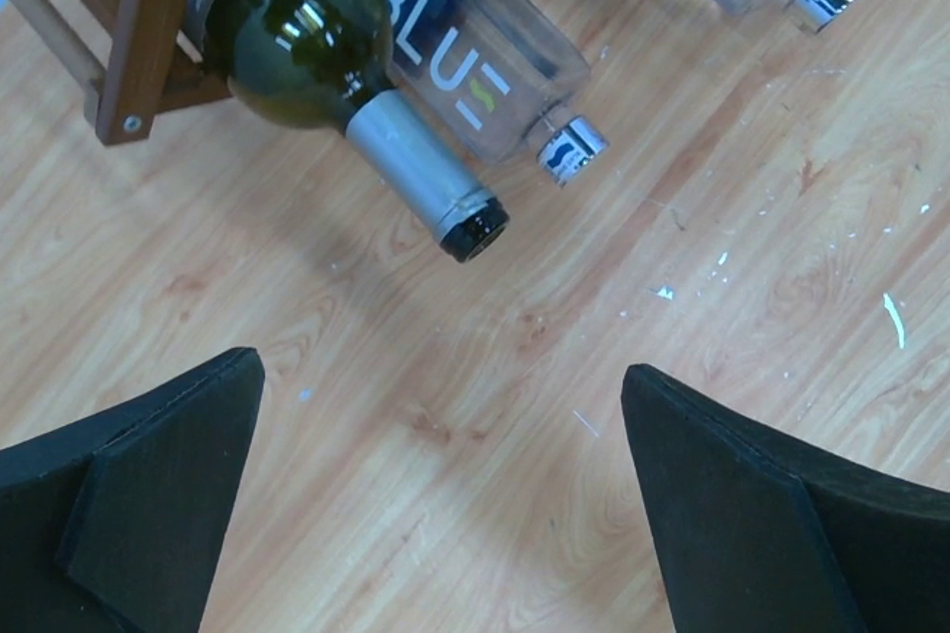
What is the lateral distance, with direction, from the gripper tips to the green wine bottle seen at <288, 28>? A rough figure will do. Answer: 6 centimetres to the left
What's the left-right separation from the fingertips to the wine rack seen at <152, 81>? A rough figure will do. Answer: 12 centimetres to the left
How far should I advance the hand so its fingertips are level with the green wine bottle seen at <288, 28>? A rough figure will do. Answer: 14 centimetres
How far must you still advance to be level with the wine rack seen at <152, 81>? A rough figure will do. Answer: 14 centimetres
